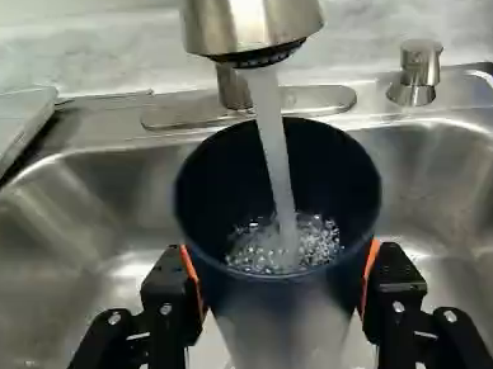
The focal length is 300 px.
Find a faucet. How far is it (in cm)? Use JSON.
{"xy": [413, 90], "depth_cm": 33.6}
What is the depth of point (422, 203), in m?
0.38
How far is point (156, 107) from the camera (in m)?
0.39
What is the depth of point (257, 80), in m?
0.12
